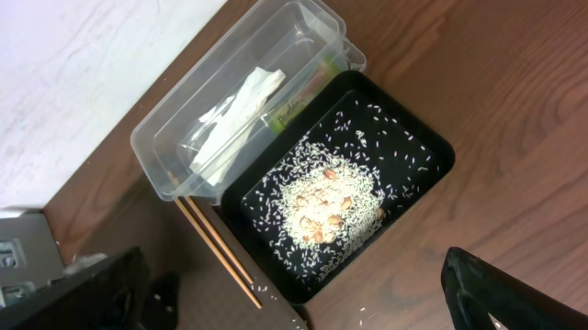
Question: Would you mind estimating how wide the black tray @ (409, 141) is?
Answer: 0.190 m

